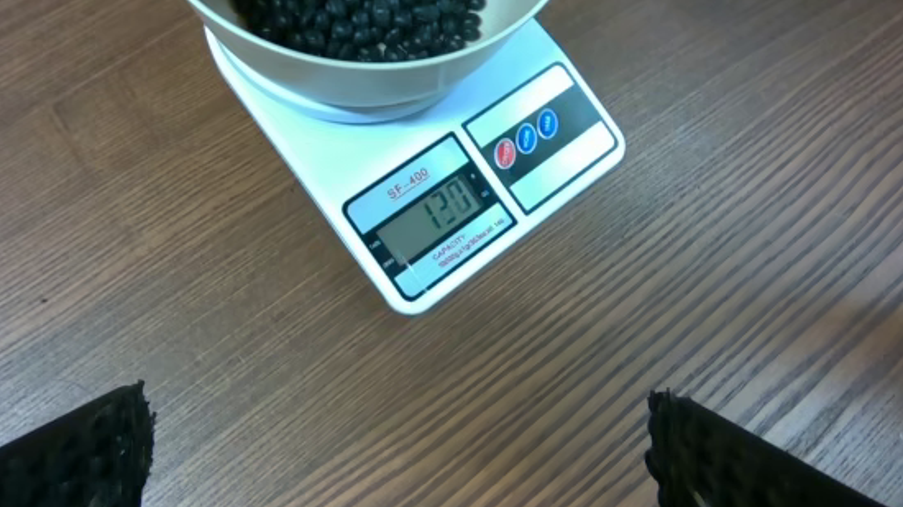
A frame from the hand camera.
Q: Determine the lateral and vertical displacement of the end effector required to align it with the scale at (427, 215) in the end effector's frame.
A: 0.3 inches right, 1.3 inches down
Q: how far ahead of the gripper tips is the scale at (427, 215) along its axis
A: ~6.2 inches
